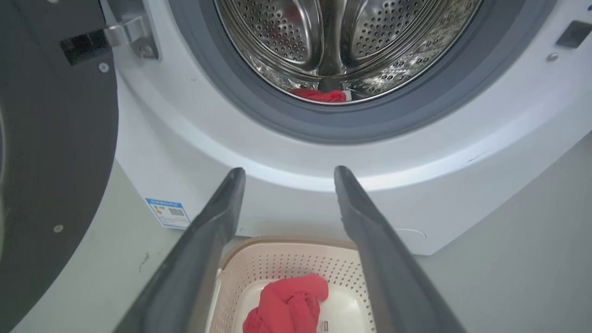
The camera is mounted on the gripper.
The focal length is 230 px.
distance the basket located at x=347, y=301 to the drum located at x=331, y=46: 0.59 meters
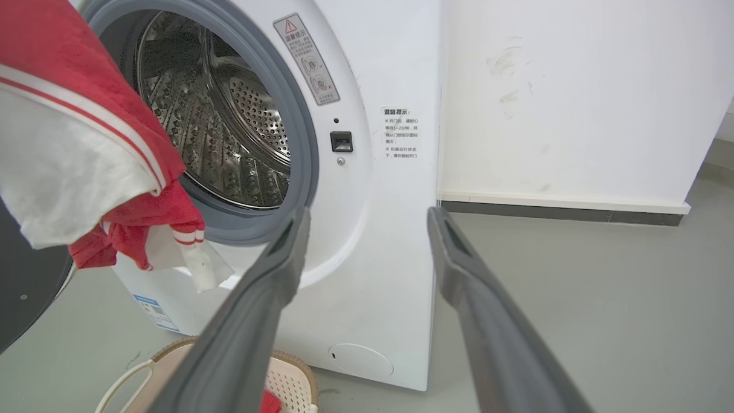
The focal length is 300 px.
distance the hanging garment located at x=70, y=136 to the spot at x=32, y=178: 0.04 meters
